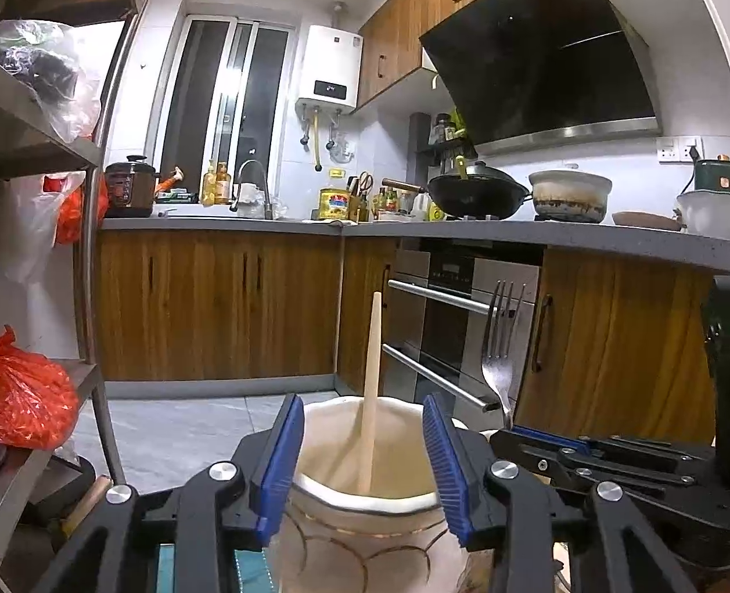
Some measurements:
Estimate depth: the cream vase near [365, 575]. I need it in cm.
Depth: 9.6 centimeters.
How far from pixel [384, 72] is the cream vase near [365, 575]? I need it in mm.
About 1999 millimeters apart.
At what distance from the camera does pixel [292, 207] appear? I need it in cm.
203.3 centimeters from the camera.
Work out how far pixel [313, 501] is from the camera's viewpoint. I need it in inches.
3.9 inches from the camera.
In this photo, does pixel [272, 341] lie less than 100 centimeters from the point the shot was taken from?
no
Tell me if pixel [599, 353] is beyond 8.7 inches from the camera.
yes
